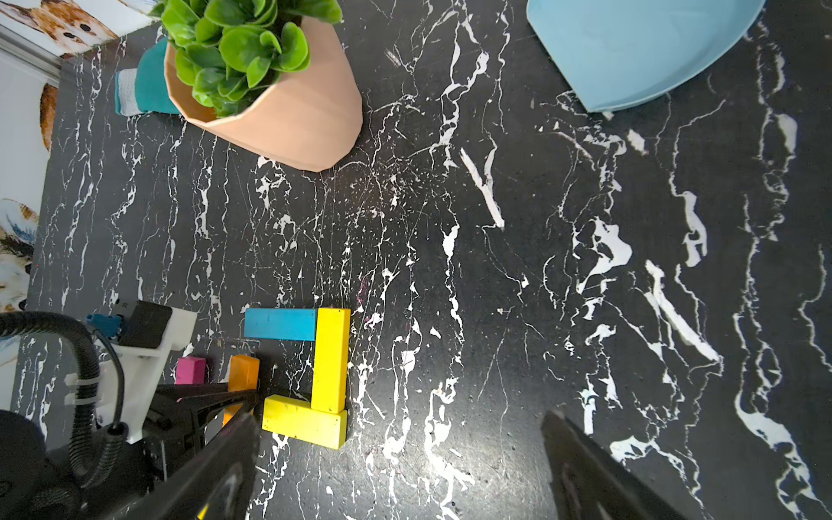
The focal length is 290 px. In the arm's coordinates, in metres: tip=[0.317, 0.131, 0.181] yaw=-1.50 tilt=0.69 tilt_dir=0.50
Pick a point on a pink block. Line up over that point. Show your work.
Pink block: at (189, 365)
Going straight down, the gripper lands at: (468, 356)
Error right in the image ≈ -0.320 m
Error up in the image ≈ -0.022 m
Image right, in the arm's axes = (cos(yaw), sin(yaw)) = (cos(-1.50), sin(-1.50)) = (0.071, -0.997)
Image up, in the arm's axes = (-sin(yaw), cos(yaw)) = (0.997, 0.071)
Move = error right · image right + error up · image up = -0.320 · (0.071, -0.997) + (-0.022) · (0.997, 0.071) = (-0.045, 0.317) m
Goal = tip + move = (0.317, 0.131) + (-0.045, 0.317) = (0.272, 0.448) m
Length of the move = √((-0.045)² + 0.317²) = 0.320 m
Already lined up (within 0.02 m)? 0.320 ≥ 0.02, so no
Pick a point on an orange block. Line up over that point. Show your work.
Orange block: at (244, 369)
Going straight down, the gripper lands at: (468, 356)
Error right in the image ≈ -0.229 m
Error up in the image ≈ -0.020 m
Image right, in the arm's axes = (cos(yaw), sin(yaw)) = (cos(-1.50), sin(-1.50)) = (0.071, -0.997)
Image up, in the arm's axes = (-sin(yaw), cos(yaw)) = (0.997, 0.071)
Move = error right · image right + error up · image up = -0.229 · (0.071, -0.997) + (-0.020) · (0.997, 0.071) = (-0.036, 0.227) m
Goal = tip + move = (0.317, 0.131) + (-0.036, 0.227) = (0.281, 0.358) m
Length of the move = √((-0.036)² + 0.227²) = 0.230 m
Already lined up (within 0.02 m)? 0.230 ≥ 0.02, so no
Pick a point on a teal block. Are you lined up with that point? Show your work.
Teal block: at (270, 323)
Going straight down, the gripper lands at: (468, 356)
Error right in the image ≈ -0.204 m
Error up in the image ≈ 0.023 m
Image right, in the arm's axes = (cos(yaw), sin(yaw)) = (cos(-1.50), sin(-1.50)) = (0.071, -0.997)
Image up, in the arm's axes = (-sin(yaw), cos(yaw)) = (0.997, 0.071)
Move = error right · image right + error up · image up = -0.204 · (0.071, -0.997) + 0.023 · (0.997, 0.071) = (0.008, 0.205) m
Goal = tip + move = (0.317, 0.131) + (0.008, 0.205) = (0.325, 0.336) m
Length of the move = √(0.008² + 0.205²) = 0.205 m
Lined up (within 0.02 m)? 0.205 ≥ 0.02, so no
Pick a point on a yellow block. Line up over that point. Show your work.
Yellow block: at (290, 417)
Going straight down, the gripper lands at: (468, 356)
Error right in the image ≈ -0.173 m
Error up in the image ≈ -0.061 m
Image right, in the arm's axes = (cos(yaw), sin(yaw)) = (cos(-1.50), sin(-1.50)) = (0.071, -0.997)
Image up, in the arm's axes = (-sin(yaw), cos(yaw)) = (0.997, 0.071)
Move = error right · image right + error up · image up = -0.173 · (0.071, -0.997) + (-0.061) · (0.997, 0.071) = (-0.073, 0.168) m
Goal = tip + move = (0.317, 0.131) + (-0.073, 0.168) = (0.244, 0.299) m
Length of the move = √((-0.073)² + 0.168²) = 0.183 m
Already lined up (within 0.02 m)? 0.183 ≥ 0.02, so no
